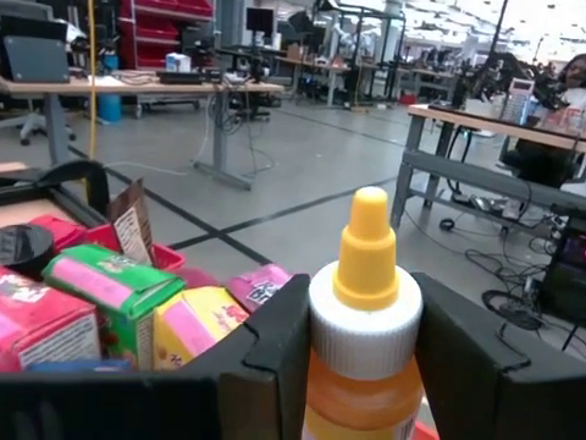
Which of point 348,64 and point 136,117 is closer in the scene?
point 136,117

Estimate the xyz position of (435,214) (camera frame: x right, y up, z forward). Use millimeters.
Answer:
(905, 35, 2452)

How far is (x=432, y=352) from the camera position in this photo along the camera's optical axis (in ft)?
0.276

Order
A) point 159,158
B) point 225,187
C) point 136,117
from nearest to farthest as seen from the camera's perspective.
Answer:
point 225,187 → point 159,158 → point 136,117

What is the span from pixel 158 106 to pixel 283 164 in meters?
1.686

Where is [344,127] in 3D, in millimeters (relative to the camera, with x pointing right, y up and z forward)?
(495, 870, 3716)

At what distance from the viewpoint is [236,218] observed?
6.848 feet

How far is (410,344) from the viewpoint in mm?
84

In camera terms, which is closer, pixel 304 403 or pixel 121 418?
pixel 121 418

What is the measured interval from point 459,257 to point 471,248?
0.469 ft

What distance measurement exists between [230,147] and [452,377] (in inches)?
120.71

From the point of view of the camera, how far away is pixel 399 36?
4.333 meters

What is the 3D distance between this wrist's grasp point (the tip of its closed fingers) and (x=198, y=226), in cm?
194.1

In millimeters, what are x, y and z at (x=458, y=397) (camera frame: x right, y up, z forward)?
(31, -34, 72)

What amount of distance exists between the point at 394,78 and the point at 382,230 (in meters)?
4.918

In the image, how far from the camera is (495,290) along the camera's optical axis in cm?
179.0

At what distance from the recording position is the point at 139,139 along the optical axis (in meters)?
2.962

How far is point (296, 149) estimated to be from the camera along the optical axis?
315.7 cm

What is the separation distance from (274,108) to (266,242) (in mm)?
2476

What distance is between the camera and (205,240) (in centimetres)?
189.5

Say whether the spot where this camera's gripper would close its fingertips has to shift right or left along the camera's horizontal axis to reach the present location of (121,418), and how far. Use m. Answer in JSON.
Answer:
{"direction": "left", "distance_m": 0.034}

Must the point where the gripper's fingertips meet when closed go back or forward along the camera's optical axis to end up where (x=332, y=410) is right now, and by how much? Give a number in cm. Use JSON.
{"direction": "back", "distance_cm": 1.9}

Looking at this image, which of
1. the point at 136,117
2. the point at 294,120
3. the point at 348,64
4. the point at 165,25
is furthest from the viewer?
the point at 348,64

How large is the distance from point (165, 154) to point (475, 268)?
2.108 metres

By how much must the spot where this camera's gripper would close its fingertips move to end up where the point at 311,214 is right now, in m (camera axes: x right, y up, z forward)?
(0.092, 0.050, 2.108)

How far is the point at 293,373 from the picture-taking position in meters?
0.075

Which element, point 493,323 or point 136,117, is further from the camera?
point 136,117
